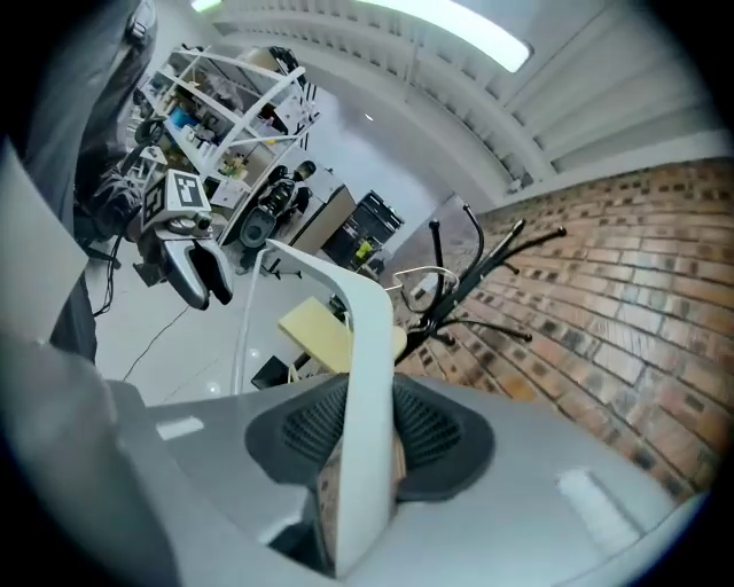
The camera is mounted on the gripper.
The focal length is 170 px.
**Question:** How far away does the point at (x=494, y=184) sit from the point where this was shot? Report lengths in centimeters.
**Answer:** Roughly 119.8 centimeters

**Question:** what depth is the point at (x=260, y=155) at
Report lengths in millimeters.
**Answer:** Roughly 1333 millimeters

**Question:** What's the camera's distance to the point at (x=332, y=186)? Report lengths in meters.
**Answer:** Roughly 2.291 meters

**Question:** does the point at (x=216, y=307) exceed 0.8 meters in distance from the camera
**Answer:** Yes

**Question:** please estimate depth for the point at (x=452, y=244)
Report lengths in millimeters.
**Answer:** Roughly 1508 millimeters

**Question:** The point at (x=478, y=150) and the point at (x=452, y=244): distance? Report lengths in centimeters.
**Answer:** Roughly 93.3 centimeters

